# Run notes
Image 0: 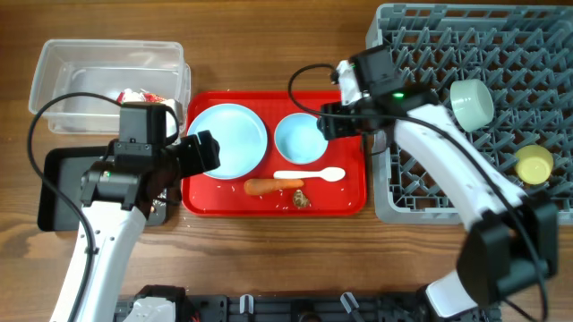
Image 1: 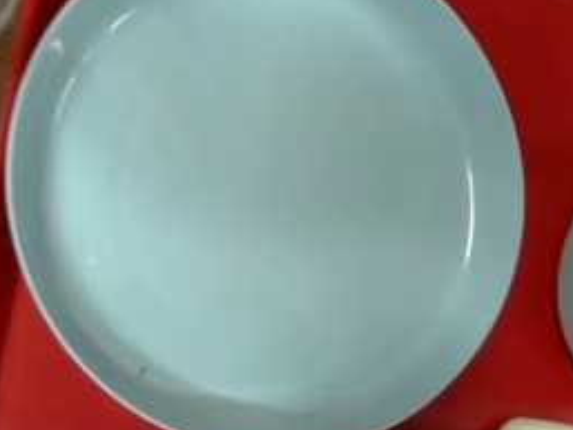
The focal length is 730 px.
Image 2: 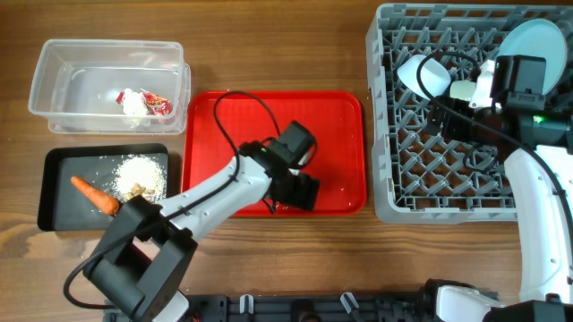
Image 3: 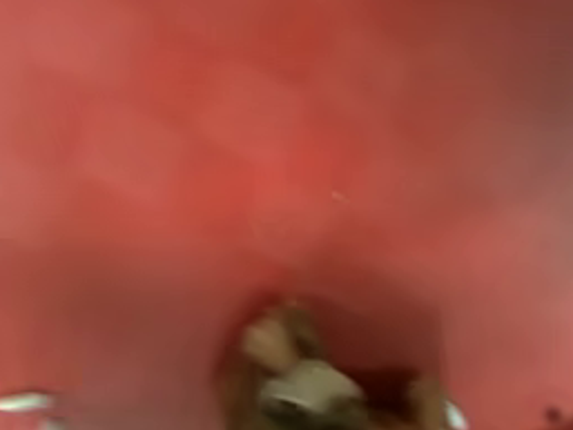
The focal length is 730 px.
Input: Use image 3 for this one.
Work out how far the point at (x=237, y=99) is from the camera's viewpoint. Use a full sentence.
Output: From where the picture was taken, the point at (x=237, y=99) is about 4.2 in away.
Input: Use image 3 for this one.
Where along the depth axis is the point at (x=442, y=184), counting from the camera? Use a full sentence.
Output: The point at (x=442, y=184) is at a depth of 4.6 in.
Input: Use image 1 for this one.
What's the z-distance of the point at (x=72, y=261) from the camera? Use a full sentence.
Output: The point at (x=72, y=261) is at a depth of 9.7 in.
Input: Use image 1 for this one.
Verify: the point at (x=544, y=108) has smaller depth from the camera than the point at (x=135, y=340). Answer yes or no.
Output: No
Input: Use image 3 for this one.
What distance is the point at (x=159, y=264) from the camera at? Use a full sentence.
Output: In camera coordinates, the point at (x=159, y=264) has a depth of 4.4 in.
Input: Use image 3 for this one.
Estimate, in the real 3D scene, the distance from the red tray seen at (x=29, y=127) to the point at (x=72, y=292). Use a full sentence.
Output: The straight-line distance between the red tray seen at (x=29, y=127) and the point at (x=72, y=292) is 1.0 in.
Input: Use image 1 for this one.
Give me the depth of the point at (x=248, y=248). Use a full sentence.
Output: The point at (x=248, y=248) appears at a camera distance of 10.4 in.
